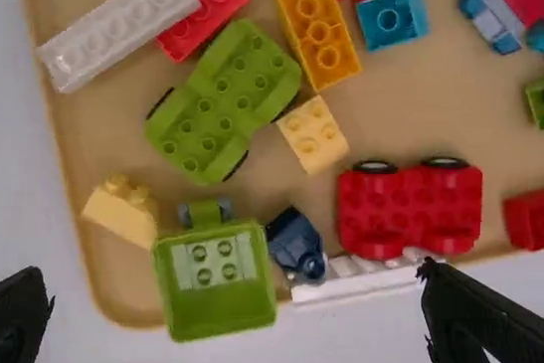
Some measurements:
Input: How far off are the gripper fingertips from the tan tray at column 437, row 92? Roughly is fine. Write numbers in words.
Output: twenty-three centimetres
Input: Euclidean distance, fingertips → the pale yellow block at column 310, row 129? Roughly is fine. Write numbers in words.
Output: sixteen centimetres
